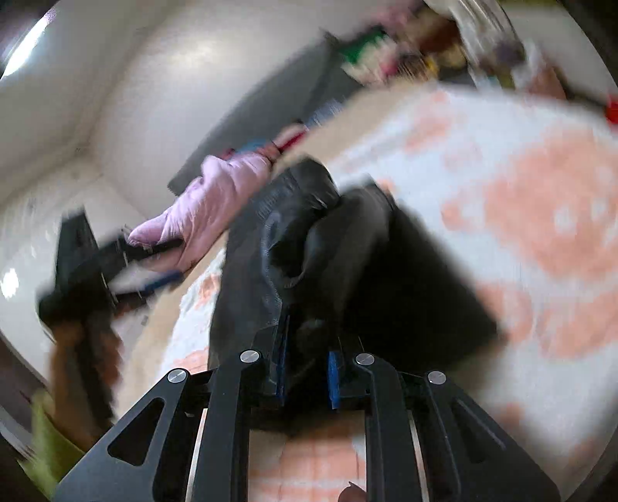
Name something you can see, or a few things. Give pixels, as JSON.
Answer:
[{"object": "black garment", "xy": [309, 239]}]

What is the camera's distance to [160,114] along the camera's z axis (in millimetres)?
1854

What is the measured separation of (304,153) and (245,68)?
1438 mm

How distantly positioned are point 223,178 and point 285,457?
1190 mm

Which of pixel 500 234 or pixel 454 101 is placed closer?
pixel 500 234

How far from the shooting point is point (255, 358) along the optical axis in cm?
7.5

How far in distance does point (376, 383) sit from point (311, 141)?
1.345 meters

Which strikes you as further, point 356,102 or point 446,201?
point 356,102

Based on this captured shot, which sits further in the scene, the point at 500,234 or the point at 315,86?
the point at 315,86

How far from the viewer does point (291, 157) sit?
1300 millimetres

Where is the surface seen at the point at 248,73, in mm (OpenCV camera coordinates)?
(-539, -1652, 1669)

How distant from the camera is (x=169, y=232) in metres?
1.040

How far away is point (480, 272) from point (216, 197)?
44.84 inches

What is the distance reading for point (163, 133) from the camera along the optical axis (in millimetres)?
1989

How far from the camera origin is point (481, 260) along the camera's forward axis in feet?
0.527

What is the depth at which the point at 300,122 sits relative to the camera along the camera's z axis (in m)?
1.758

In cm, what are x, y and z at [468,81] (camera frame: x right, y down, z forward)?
(97.7, -104.5, 89.6)

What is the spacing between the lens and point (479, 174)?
0.716 ft
